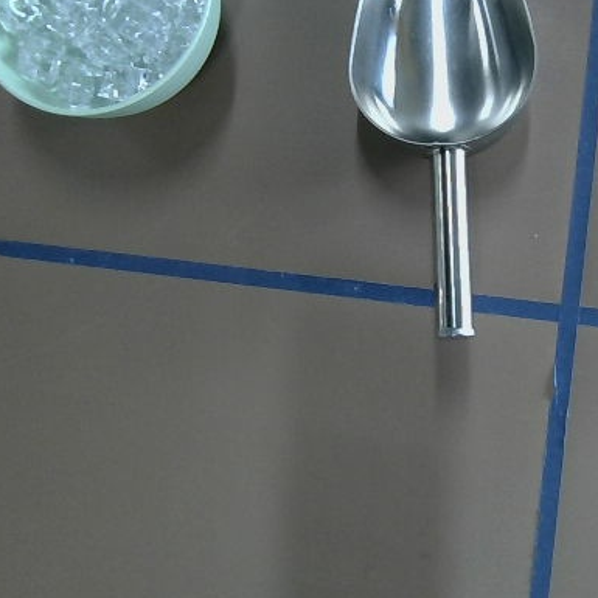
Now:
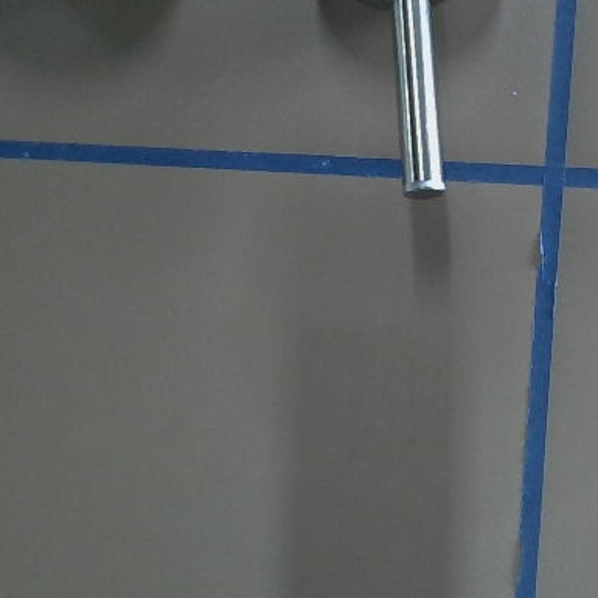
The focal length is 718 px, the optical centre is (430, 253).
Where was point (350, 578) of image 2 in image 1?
out of view
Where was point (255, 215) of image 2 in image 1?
[288, 332]
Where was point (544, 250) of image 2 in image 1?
[557, 383]
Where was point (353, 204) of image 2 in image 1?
[381, 328]
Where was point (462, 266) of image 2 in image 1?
[480, 393]
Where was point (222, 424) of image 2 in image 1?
[245, 531]
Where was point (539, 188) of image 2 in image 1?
[555, 325]
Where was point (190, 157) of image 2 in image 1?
[229, 274]
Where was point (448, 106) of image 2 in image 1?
[473, 243]
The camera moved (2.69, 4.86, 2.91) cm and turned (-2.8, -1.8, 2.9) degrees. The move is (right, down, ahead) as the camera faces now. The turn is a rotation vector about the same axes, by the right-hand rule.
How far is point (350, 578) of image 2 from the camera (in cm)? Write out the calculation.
In image 1: out of view, so can't triangulate
Depth ≈ 36.7 cm
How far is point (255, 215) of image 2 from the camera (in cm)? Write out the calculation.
In image 1: (288, 332)
Lens distortion: small
With the camera's turn undone = (288, 332) rotated by (2.8, 1.8, -2.9) degrees = (315, 303)
Shift in y = 303 - 215 = 88 px
Pixels from centre = 303 - 253 = 50 px
Depth = (focal length × move down - pixels from centre × move ahead) / shift = (718 × 4.86 - 50 × 2.91) / 88 = (3489.48 - 145.5) / 88 = 3343.98 / 88 = 38.0 cm
